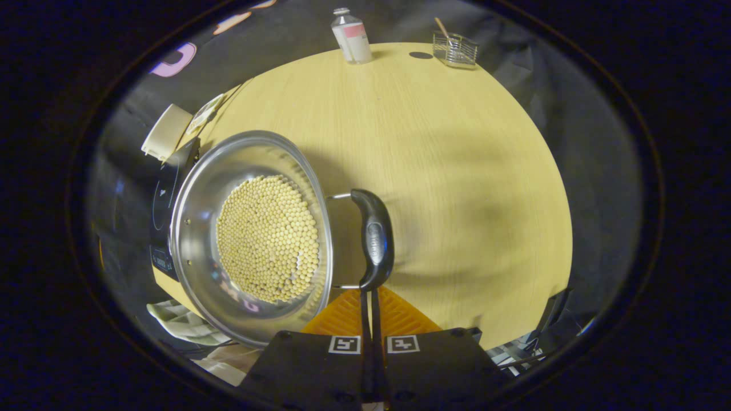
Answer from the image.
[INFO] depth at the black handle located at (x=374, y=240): 11.7 cm
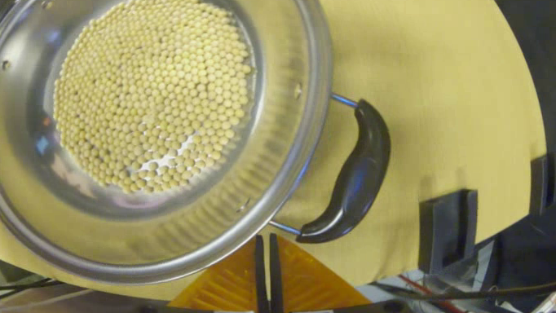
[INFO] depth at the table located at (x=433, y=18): 21.2 cm
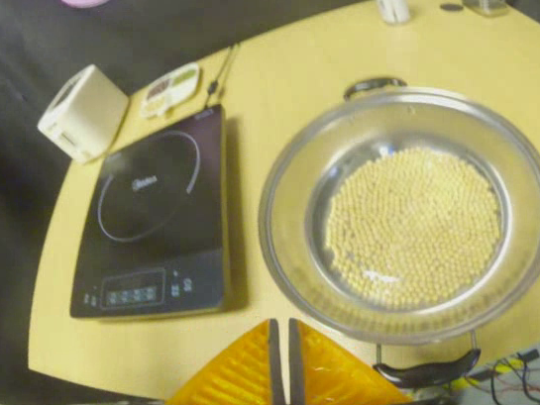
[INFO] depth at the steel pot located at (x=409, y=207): 30.1 cm
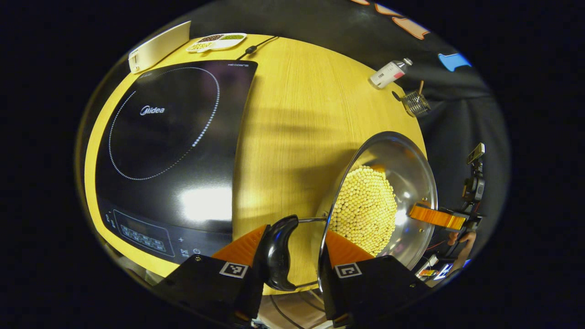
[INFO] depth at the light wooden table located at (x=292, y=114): 23.9 cm
